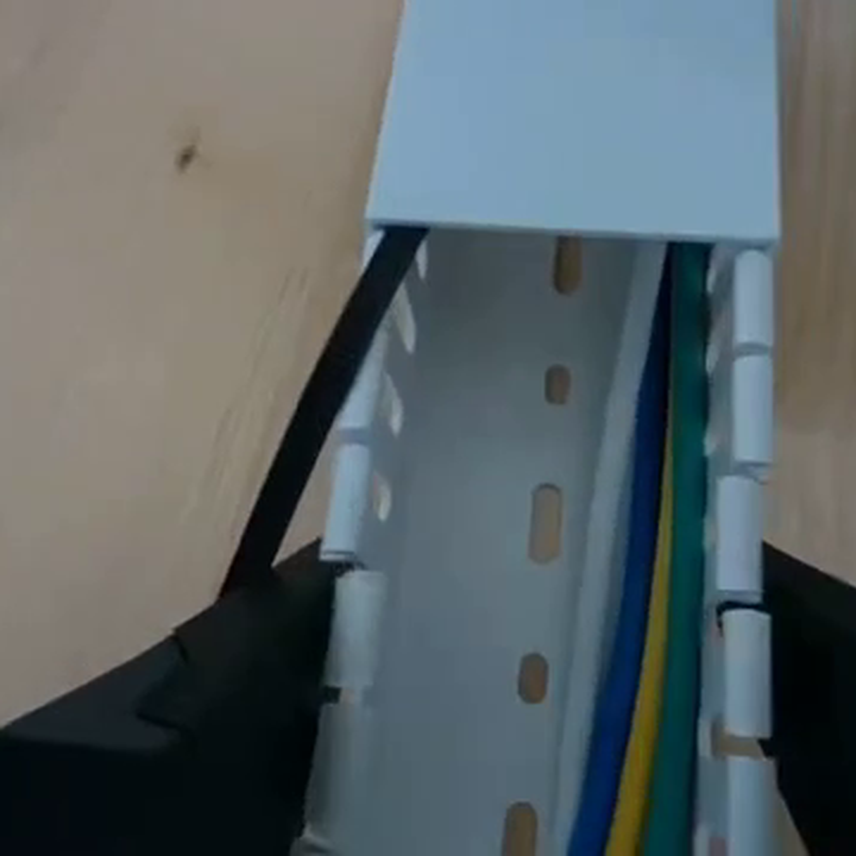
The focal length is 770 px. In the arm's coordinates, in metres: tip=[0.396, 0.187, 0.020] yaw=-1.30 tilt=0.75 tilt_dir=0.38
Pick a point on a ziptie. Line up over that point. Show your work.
Ziptie: pixel (331, 407)
Going straight down, the gripper lands at: (548, 590)
Offset right in the picture ≈ -0.024 m
Offset up in the picture ≈ 0.014 m
Picture right, in the arm's axes = (cos(yaw), sin(yaw)) = (cos(-1.30), sin(-1.30)) = (0.267, -0.964)
Picture up, in the arm's axes = (-sin(yaw), cos(yaw)) = (0.964, 0.267)
Move = offset right × picture right + offset up × picture up = -0.024 × (0.267, -0.964) + 0.014 × (0.964, 0.267) = (0.007, 0.027) m
Goal = tip + move = (0.396, 0.187) + (0.007, 0.027) = (0.403, 0.214) m
Length of the move = √(0.007² + 0.027²) = 0.028 m
Lined up already (within 0.02 m)? 0.028 ≥ 0.02, so no
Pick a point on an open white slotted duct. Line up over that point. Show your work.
Open white slotted duct: pixel (538, 476)
Going straight down, the gripper lands at: (548, 590)
Offset right in the picture ≈ -0.001 m
Offset up in the picture ≈ 0.019 m
Picture right, in the arm's axes = (cos(yaw), sin(yaw)) = (cos(-1.30), sin(-1.30)) = (0.267, -0.964)
Picture up, in the arm's axes = (-sin(yaw), cos(yaw)) = (0.964, 0.267)
Move = offset right × picture right + offset up × picture up = -0.001 × (0.267, -0.964) + 0.019 × (0.964, 0.267) = (0.018, 0.006) m
Goal = tip + move = (0.396, 0.187) + (0.018, 0.006) = (0.414, 0.193) m
Length of the move = √(0.018² + 0.006²) = 0.019 m
Lined up already (within 0.02 m)? 0.019 < 0.02, so yes
